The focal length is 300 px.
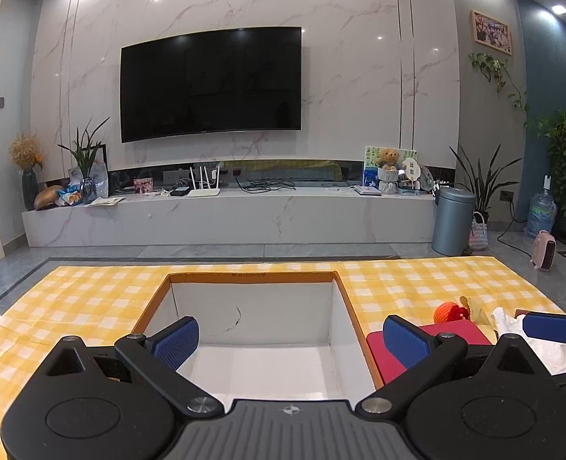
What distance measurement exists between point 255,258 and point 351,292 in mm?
1066

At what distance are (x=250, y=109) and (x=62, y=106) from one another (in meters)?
1.425

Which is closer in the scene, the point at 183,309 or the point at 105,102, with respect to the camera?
the point at 183,309

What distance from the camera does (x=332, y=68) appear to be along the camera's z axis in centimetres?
159.0

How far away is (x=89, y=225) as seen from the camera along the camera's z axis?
1.639m

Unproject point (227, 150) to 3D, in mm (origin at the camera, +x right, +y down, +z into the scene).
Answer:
(-336, -489, 1754)

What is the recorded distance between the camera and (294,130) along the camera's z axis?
163.8cm

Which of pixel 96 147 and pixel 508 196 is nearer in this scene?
pixel 96 147

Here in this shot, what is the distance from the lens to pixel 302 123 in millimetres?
1707

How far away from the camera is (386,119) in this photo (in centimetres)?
169.2

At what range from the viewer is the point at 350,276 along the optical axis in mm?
539

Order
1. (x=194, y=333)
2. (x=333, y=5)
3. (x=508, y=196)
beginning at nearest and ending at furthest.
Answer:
(x=194, y=333)
(x=333, y=5)
(x=508, y=196)

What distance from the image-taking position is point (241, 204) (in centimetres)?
162.4

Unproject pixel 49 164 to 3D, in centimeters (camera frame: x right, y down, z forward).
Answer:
(-176.7, -53.2, 170.3)

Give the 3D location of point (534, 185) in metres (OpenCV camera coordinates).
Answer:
(2.081, -0.411, 1.797)

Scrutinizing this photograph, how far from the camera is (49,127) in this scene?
161.4 cm

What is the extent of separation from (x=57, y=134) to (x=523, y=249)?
3427 millimetres

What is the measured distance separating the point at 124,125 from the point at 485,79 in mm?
2475

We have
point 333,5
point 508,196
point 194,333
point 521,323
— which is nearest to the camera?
point 194,333

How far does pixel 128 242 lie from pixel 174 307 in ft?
5.183

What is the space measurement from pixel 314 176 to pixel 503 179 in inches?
58.74

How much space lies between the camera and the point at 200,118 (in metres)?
1.600

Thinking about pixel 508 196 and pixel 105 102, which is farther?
pixel 508 196
